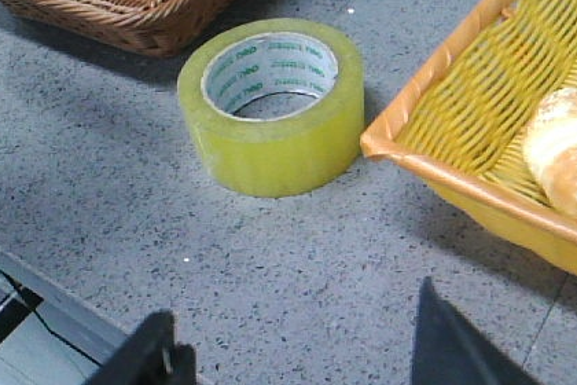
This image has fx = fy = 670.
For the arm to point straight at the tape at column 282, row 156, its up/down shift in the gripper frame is 2 in down.
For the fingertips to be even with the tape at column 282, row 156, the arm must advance 10 in.
